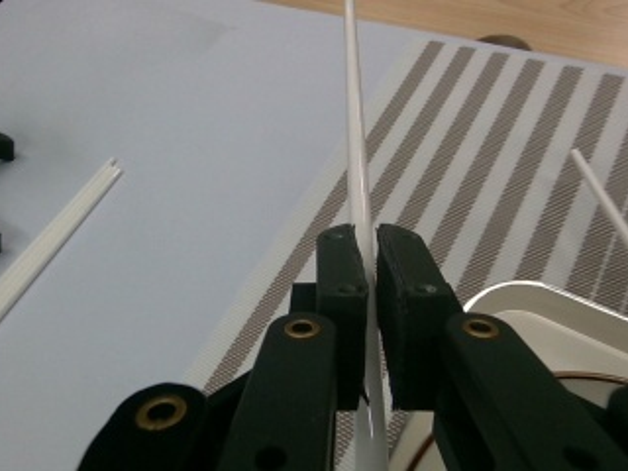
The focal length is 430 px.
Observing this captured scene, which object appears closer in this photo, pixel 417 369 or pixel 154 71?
pixel 417 369

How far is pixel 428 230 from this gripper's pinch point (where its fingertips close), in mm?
130

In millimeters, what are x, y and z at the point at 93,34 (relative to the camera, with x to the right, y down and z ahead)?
(-217, -199, 426)

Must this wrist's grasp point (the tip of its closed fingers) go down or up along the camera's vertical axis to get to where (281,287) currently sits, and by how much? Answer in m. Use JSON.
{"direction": "down", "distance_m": 0.020}

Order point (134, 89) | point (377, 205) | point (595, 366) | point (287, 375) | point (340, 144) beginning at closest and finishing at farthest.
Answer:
point (287, 375), point (595, 366), point (377, 205), point (340, 144), point (134, 89)

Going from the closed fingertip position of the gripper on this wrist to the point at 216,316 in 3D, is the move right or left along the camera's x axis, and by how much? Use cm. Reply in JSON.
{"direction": "left", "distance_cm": 6.8}

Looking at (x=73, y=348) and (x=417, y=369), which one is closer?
(x=417, y=369)

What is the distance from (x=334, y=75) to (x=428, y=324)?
0.267m

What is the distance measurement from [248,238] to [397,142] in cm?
11.0

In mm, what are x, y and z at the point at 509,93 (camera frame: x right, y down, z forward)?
(122, -89, 261)

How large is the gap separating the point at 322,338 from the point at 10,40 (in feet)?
1.831

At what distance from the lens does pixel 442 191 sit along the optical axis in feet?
0.790

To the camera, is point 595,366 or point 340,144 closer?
point 595,366

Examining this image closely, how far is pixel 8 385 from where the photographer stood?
10.10 inches

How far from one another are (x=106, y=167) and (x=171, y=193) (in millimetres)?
67

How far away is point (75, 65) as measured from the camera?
16.00 inches

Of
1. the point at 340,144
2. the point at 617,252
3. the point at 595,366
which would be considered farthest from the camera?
the point at 340,144

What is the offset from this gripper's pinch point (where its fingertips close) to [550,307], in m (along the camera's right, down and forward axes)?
(0.094, 0.024, 0.077)

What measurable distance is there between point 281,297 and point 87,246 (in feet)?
0.488

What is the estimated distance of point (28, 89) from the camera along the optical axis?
1.339 feet

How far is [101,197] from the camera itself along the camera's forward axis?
30.9 cm

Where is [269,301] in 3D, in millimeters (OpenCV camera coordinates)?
(-24, 36, 236)

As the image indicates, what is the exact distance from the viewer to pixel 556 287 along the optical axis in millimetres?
200

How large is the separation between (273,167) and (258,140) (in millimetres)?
30

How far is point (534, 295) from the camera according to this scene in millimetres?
189

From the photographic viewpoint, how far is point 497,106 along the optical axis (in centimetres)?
25.8

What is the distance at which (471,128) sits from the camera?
25.6cm
